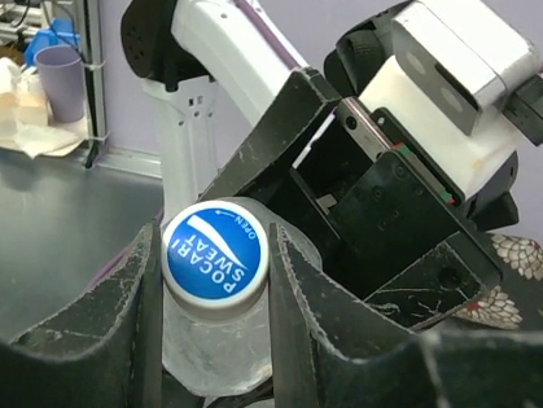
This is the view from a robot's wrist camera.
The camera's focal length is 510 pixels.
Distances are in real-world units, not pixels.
For the log: distance between the spot at (340, 162) and the spot at (371, 140)?
=> Straight line: 2.7 cm.
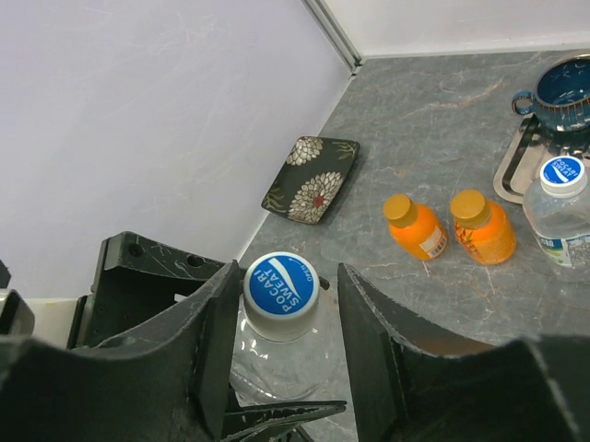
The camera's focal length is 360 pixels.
For the log: distance between the spot at (440, 193) and the spot at (130, 58)?
=> Straight line: 57.4 cm.
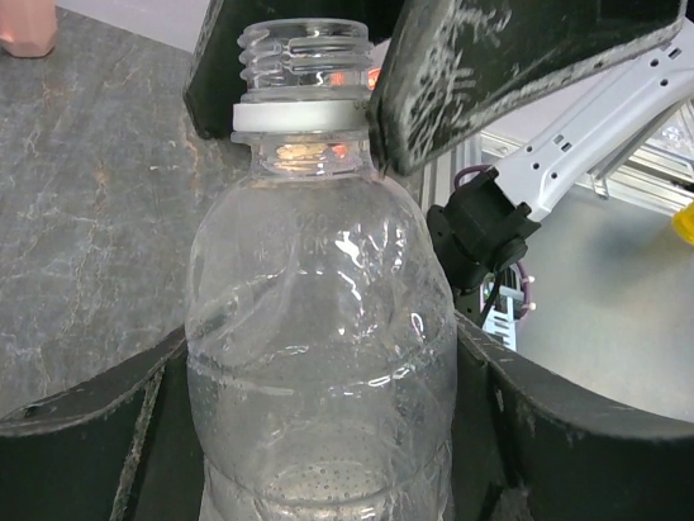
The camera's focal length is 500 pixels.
For the log: distance between the spot at (662, 249) and the spot at (503, 228)?
=> Straight line: 43.8 cm.
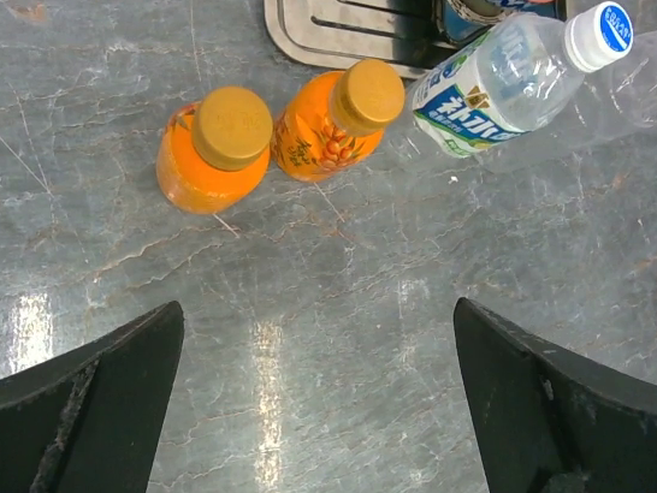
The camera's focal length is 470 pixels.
For the log: distance between the spot at (72, 370) and the spot at (402, 94)?
=> Straight line: 24.3 cm.
